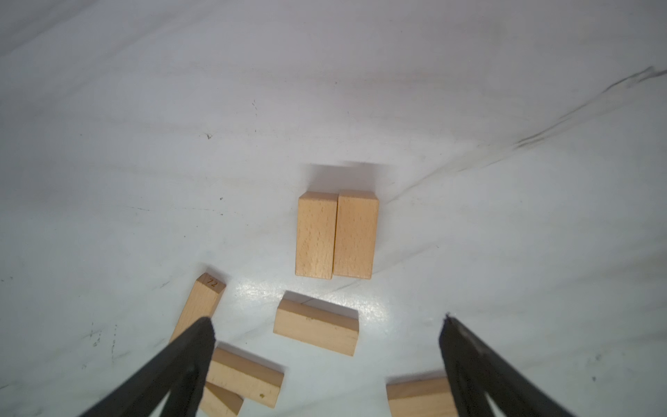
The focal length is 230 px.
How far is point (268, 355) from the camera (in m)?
0.23
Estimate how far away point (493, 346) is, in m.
0.20
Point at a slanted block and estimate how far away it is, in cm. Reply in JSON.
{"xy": [207, 292], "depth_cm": 21.5}
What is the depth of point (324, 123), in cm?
19.3
